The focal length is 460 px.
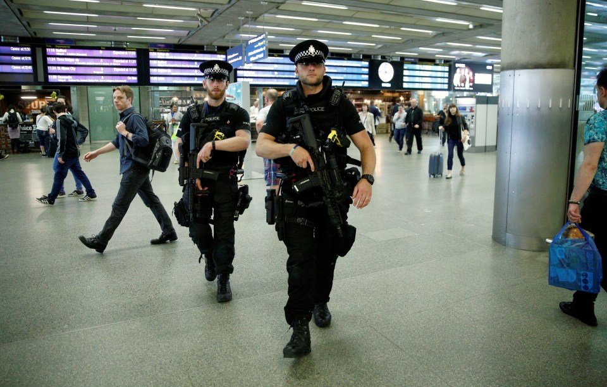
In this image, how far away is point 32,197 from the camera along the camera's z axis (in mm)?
8039

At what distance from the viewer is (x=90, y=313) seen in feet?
11.0

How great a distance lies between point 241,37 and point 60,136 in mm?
9164

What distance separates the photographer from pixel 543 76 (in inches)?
180

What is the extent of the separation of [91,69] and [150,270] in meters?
11.8

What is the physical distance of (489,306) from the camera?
3.45 m

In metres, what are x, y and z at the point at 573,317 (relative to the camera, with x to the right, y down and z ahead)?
(1.91, 0.87, 3.27)

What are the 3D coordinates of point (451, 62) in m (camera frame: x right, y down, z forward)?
(6.47, -5.71, 20.20)

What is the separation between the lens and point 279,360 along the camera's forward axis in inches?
106

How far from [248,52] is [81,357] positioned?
9.92 metres

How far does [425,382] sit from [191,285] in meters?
2.19

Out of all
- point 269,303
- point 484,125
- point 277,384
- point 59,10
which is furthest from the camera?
point 484,125

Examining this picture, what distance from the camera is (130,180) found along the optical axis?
4789 mm

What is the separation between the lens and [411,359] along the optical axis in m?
2.69

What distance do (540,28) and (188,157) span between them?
3610mm

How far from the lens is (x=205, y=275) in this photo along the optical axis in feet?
13.1

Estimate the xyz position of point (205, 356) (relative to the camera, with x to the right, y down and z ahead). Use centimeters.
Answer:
(-58, 96, 273)

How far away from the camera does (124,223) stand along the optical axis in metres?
6.16

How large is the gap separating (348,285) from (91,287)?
2.17m

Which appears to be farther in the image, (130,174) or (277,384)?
(130,174)

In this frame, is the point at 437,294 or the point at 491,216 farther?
the point at 491,216

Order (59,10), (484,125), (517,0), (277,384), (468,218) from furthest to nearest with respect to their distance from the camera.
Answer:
(484,125), (59,10), (468,218), (517,0), (277,384)
